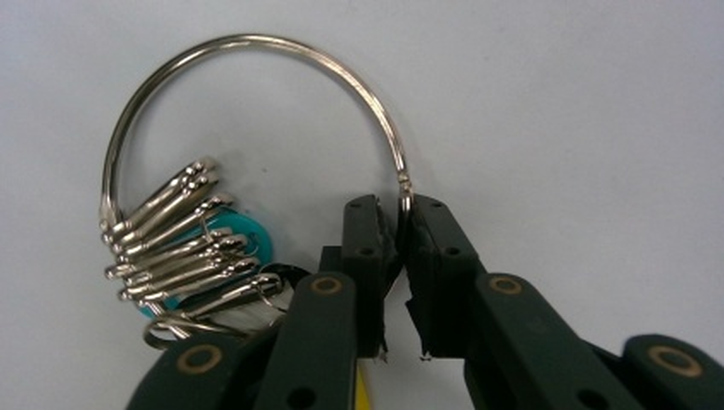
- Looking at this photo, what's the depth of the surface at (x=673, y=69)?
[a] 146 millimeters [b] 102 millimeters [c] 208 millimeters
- b
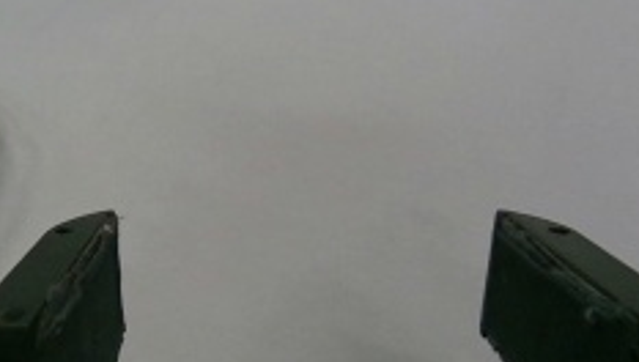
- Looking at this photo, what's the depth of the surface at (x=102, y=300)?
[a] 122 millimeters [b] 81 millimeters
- b
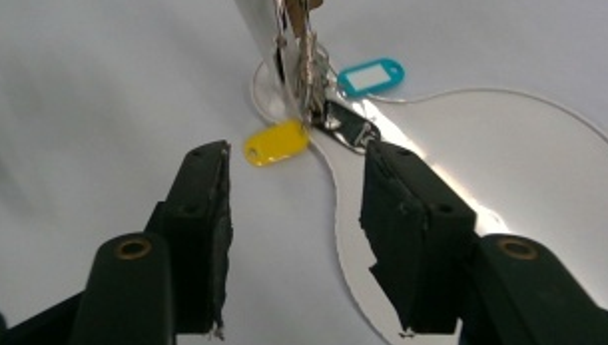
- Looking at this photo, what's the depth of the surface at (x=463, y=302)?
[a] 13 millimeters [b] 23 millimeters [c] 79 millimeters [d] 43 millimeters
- c
